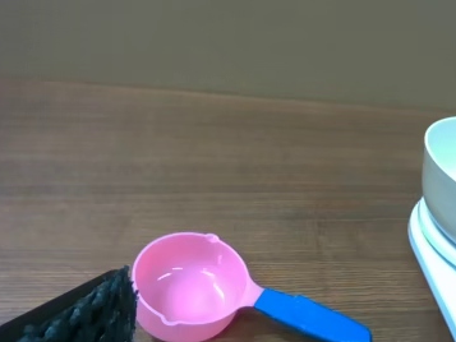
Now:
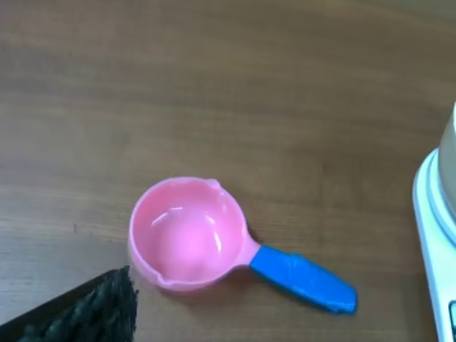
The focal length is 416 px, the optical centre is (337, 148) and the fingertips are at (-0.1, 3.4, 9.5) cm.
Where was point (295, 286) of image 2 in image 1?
[303, 325]
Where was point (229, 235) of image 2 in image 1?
[231, 284]
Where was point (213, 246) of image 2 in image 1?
[216, 297]
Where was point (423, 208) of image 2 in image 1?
[420, 243]
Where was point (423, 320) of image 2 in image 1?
out of view
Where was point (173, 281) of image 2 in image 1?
[177, 321]
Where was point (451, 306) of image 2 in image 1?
out of view
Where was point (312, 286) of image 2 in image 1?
[320, 325]
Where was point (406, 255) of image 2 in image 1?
[415, 294]
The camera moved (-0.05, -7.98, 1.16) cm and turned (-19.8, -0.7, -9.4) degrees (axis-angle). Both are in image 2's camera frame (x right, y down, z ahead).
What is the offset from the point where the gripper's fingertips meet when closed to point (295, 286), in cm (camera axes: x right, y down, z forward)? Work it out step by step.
In image 1: (303, 325)
Lens distortion: small
Without the rotation = (303, 325) rotated by (19.8, 0.7, 9.4) degrees = (296, 165)
Disparity in y = 165 - 286 = -121 px
Pixels from centre = 165 - 148 = 17 px
Depth = (focal length × move down - pixels from centre × move ahead) / disparity = (416 × (-7.98) - 17 × 1.16) / (-121) = (-3319.68 - 19.72) / (-121) = -3339.4 / (-121) = 27.6 cm
Right of the camera = (x - centre x) × depth / focal length = (295 - 337) × 27.6 / 416 = -2.8 cm
Down from the camera = (y - centre y) × depth / focal length = (286 - 148) × 27.6 / 416 = 9.2 cm
From the fingertips = (right, down, depth) - fingertips = (-2.8, 9.2, 27.6) - (-0.1, 3.4, 9.5) = (-2.7, 5.8, 18.1) cm
If I closed now, would that point be between the fingertips? no
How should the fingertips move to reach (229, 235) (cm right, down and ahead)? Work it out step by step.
In image 1: (231, 284)
Lens distortion: small
Without the rotation = (231, 284) rotated by (19.8, 0.7, 9.4) degrees = (232, 119)
Disparity in y = 119 - 235 = -116 px
Pixels from centre = 119 - 148 = -29 px
Depth = (focal length × move down - pixels from centre × move ahead) / disparity = (416 × (-7.98) - (-29) × 1.16) / (-116) = (-3319.68 - (-33.64)) / (-116) = -3286.04 / (-116) = 28.3 cm
Right of the camera = (x - centre x) × depth / focal length = (229 - 337) × 28.3 / 416 = -7.3 cm
Down from the camera = (y - centre y) × depth / focal length = (235 - 148) × 28.3 / 416 = 5.9 cm
From the fingertips = (right, down, depth) - fingertips = (-7.3, 5.9, 28.3) - (-0.1, 3.4, 9.5) = (-7.2, 2.5, 18.8) cm
If I closed now, would that point be between the fingertips? no
